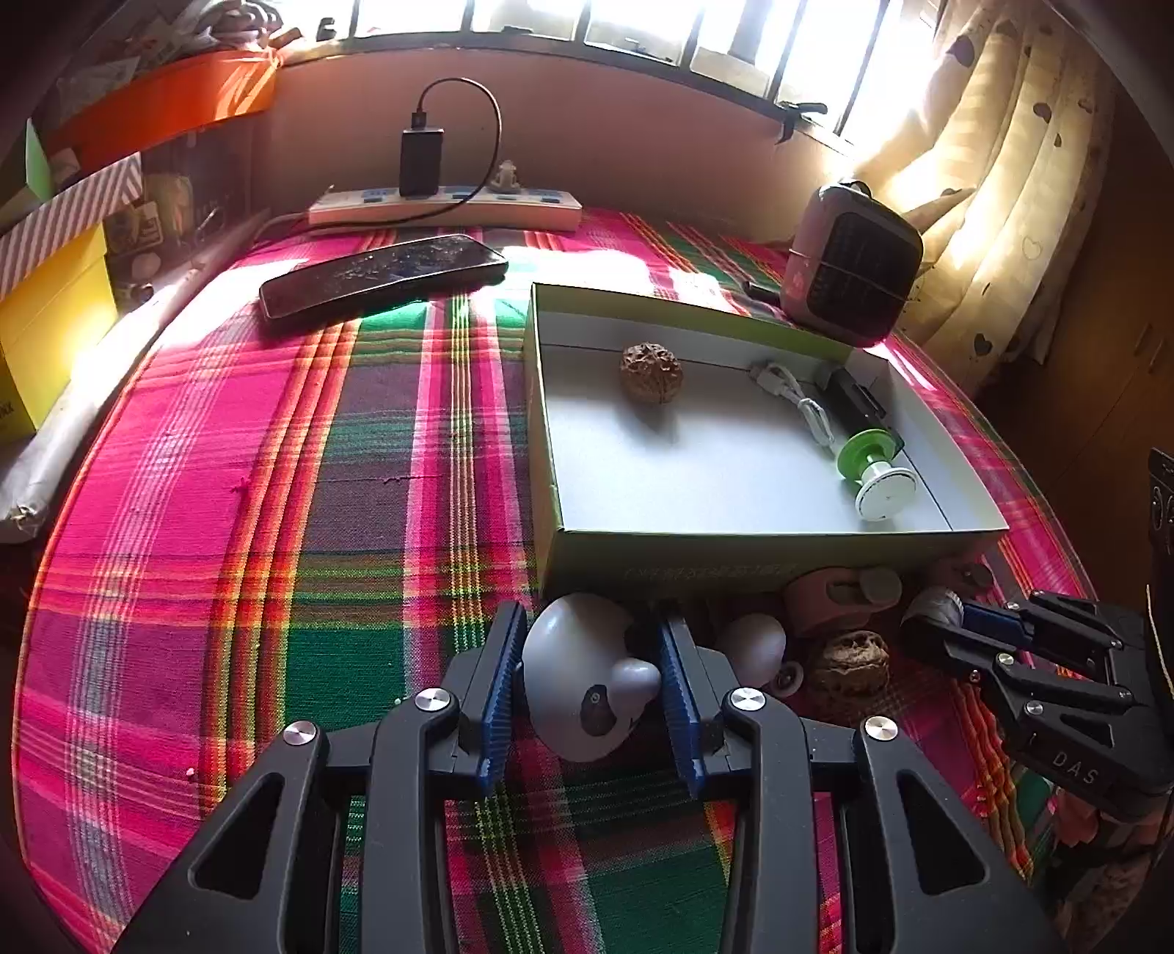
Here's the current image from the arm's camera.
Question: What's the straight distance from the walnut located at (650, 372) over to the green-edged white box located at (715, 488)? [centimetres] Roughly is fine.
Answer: 6

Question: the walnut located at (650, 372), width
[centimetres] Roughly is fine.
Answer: 3

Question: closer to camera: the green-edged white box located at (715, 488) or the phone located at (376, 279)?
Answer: green-edged white box

